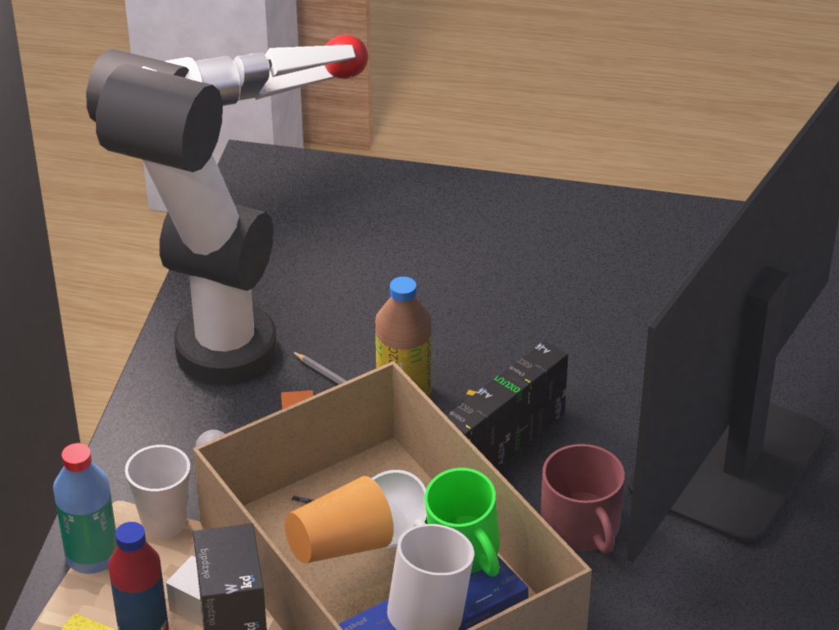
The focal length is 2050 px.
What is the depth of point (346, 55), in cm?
264.0
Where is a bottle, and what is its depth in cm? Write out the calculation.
Location: (405, 334)
Edges: (376, 337), (431, 337)
Apparent span = 431 − 376 = 55 px
Real span ≈ 6.4 cm
Depth = focal length × real span ÷ apparent span = 2050 × 6.4 ÷ 55 = 238.5 cm
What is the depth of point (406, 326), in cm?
237.9
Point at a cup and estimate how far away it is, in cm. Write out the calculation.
Location: (341, 522)
Edges: (292, 552), (388, 504)
Apparent span = √((388 − 292)² + (552 − 504)²) = 107 px
Real span ≈ 11.2 cm
Depth = focal length × real span ÷ apparent span = 2050 × 11.2 ÷ 107 = 214.6 cm
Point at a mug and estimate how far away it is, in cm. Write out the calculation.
Location: (430, 578)
Edges: (394, 572), (468, 584)
Apparent span = √((468 − 394)² + (584 − 572)²) = 75 px
Real span ≈ 7.6 cm
Depth = focal length × real span ÷ apparent span = 2050 × 7.6 ÷ 75 = 207.7 cm
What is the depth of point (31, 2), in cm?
455.4
